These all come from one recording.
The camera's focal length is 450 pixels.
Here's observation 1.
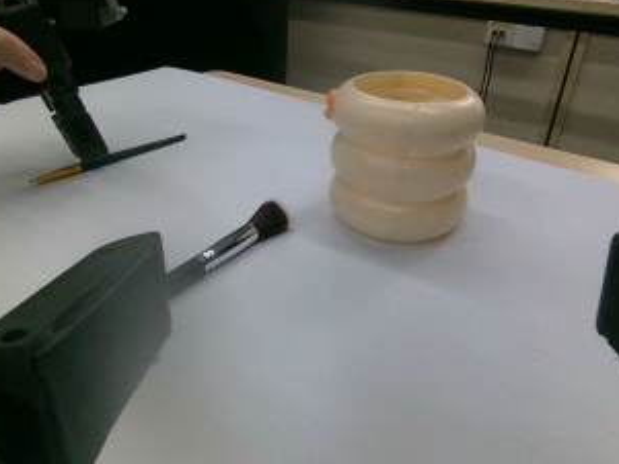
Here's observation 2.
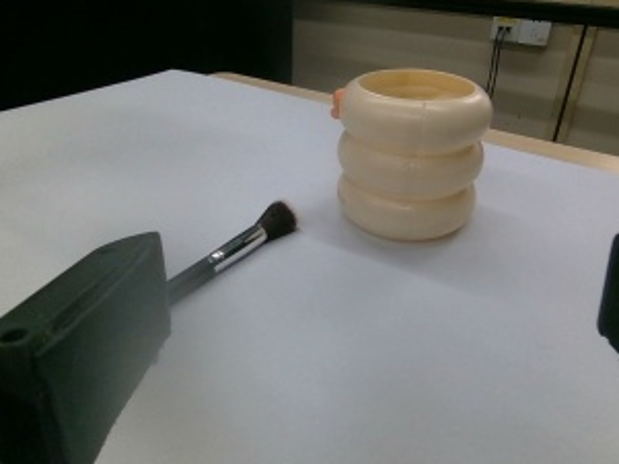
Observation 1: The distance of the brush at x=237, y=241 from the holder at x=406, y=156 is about twelve centimetres.
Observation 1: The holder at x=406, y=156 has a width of ten centimetres.
